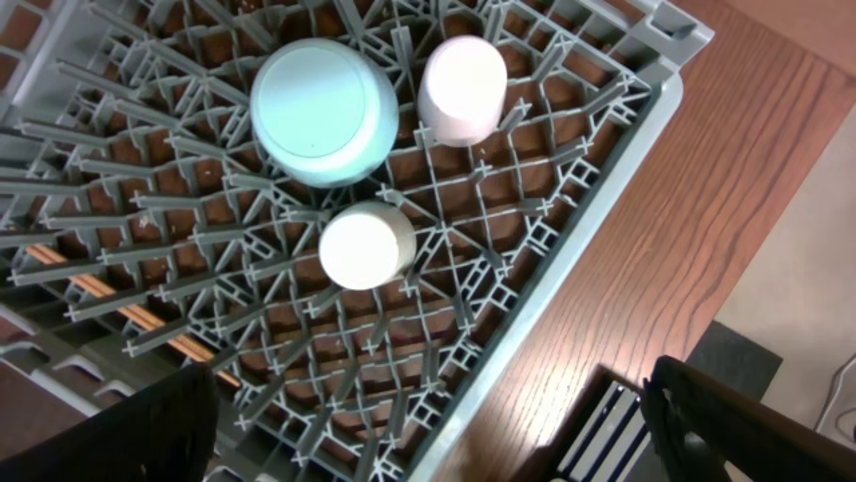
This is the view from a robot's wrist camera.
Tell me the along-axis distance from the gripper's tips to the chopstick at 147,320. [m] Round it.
0.27 m
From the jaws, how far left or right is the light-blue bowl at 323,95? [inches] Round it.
Left: 3 in
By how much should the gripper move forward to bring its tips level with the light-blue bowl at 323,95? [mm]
261 mm
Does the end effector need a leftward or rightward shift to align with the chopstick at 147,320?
Left
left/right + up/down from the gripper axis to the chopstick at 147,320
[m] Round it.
Left: 0.27 m, down: 0.17 m
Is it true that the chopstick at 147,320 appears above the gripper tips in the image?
Yes
